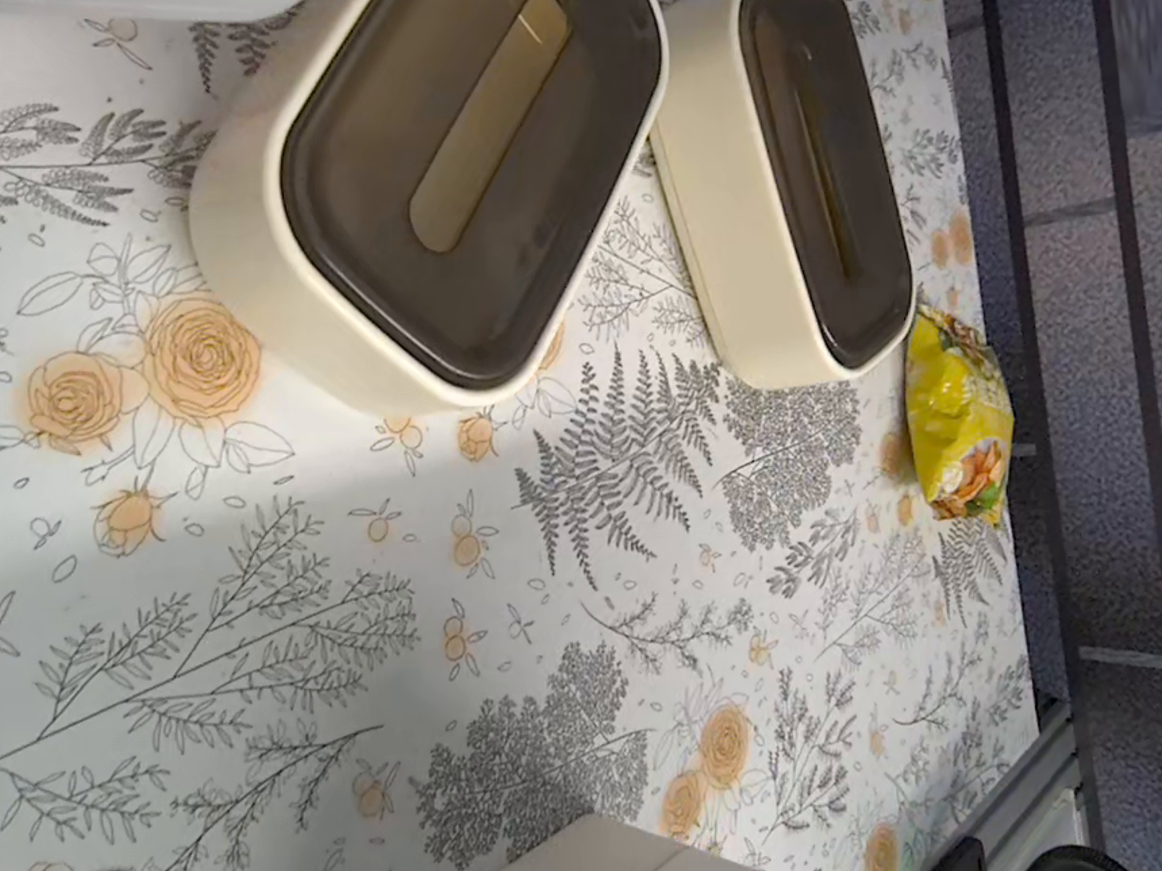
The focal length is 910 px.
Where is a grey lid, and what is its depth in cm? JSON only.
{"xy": [470, 123], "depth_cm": 31.8}
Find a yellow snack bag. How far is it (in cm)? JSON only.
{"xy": [957, 388], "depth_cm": 61.4}
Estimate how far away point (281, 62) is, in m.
0.286
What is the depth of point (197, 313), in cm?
30.9
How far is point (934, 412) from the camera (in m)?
0.617
